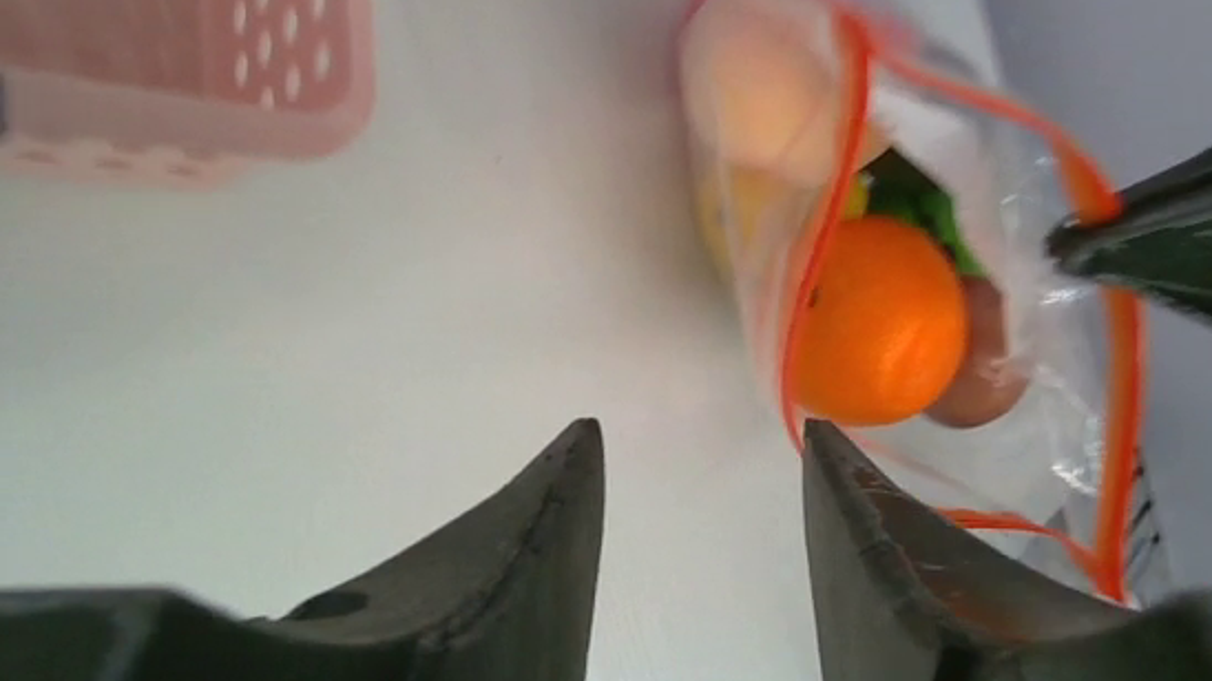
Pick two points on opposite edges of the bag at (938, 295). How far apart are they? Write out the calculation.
Actual size ≈ 19.2 cm
Edge pixels: (681, 91), (1135, 451)
Apparent size = √((1135 - 681)² + (451 - 91)²) = 579 px
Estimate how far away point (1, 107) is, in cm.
14.5
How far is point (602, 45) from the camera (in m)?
0.35
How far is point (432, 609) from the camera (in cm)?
7.3
